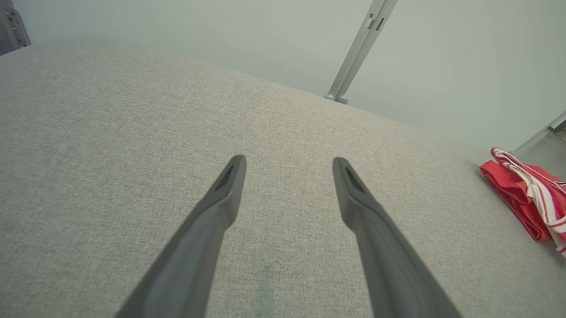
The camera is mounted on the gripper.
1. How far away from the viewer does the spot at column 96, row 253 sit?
I'd say 13.7 cm.
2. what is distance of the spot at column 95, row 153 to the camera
About 18.2 cm from the camera.
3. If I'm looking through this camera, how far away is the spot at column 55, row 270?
The spot at column 55, row 270 sits about 12.4 cm away.
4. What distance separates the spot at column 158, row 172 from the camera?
About 18.8 cm.
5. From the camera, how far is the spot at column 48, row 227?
It's 13.7 cm away.
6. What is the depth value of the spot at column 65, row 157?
Estimated at 17.2 cm.
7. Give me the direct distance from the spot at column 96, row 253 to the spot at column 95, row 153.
9.0 cm
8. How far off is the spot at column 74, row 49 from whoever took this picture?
Depth: 28.8 cm.
